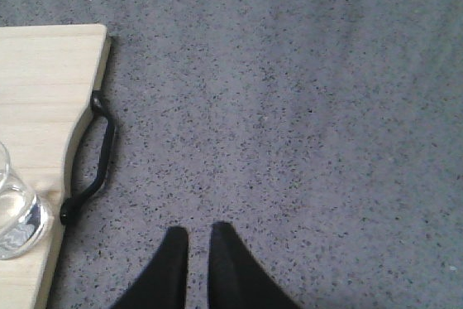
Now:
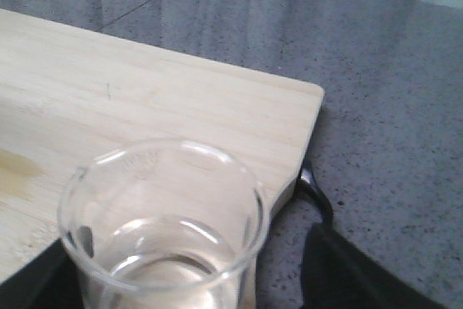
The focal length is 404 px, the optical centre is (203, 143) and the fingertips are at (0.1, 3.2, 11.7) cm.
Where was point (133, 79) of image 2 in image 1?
out of view
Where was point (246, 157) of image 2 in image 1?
[53, 104]
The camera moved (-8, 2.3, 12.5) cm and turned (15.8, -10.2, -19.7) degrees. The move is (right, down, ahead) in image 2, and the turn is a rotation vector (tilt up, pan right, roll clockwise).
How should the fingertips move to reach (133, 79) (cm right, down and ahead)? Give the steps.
Match in image 1: out of view, so can't triangulate
Depth by eye: about 26.9 cm
Right of the camera = (x - centre x) * depth / focal length = (133 - 203) * 26.9 / 404 = -4.7 cm
Down from the camera = (y - centre y) * depth / focal length = (79 - 143) * 26.9 / 404 = -4.3 cm
From the fingertips = (right, down, depth) - fingertips = (-4.7, -4.3, 26.9) - (0.1, 3.2, 11.7) = (-4.8, -7.5, 15.2) cm
Between the fingers? no
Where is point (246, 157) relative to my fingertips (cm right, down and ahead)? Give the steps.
Match in image 1: (53, 104)
Lens distortion: small
With the camera's turn undone = (53, 104) rotated by (-15.8, 10.2, 19.7) degrees = (132, 179)
Shift in x = 132 - 246 = -114 px
Pixels from centre = 132 - 203 = -71 px
Depth = (focal length * move right - pixels from centre * move ahead) / shift = (404 * (-8) - (-71) * 12.5) / (-114) = (-3232 - (-887.5)) / (-114) = -2344.5 / (-114) = 20.6 cm
Right of the camera = (x - centre x) * depth / focal length = (246 - 203) * 20.6 / 404 = 2.2 cm
Down from the camera = (y - centre y) * depth / focal length = (157 - 143) * 20.6 / 404 = 0.7 cm
From the fingertips = (right, down, depth) - fingertips = (2.2, 0.7, 20.6) - (0.1, 3.2, 11.7) = (2.1, -2.5, 8.9) cm
Between the fingers? no
